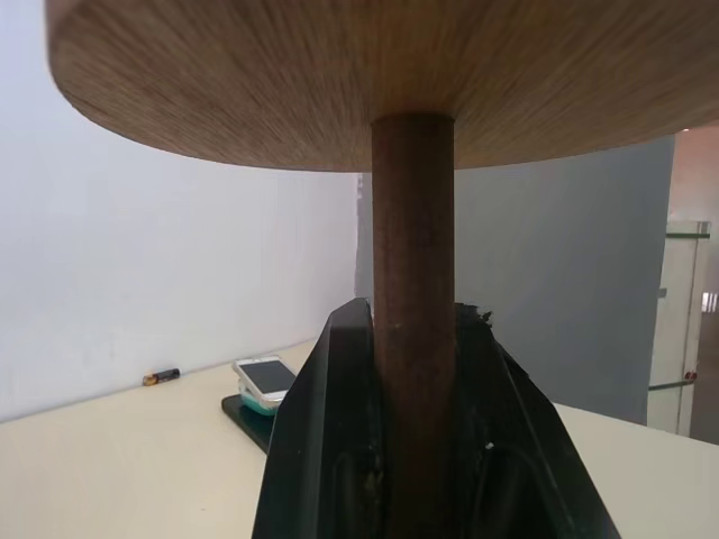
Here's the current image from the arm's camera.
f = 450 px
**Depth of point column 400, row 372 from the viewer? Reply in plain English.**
About 6.5 cm from the camera.

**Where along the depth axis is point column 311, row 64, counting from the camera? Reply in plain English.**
It's about 5.4 cm away.

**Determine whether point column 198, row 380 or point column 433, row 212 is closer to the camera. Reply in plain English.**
Point column 433, row 212 is nearer.

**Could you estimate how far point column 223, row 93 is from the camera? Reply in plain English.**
It's 6.2 cm away.

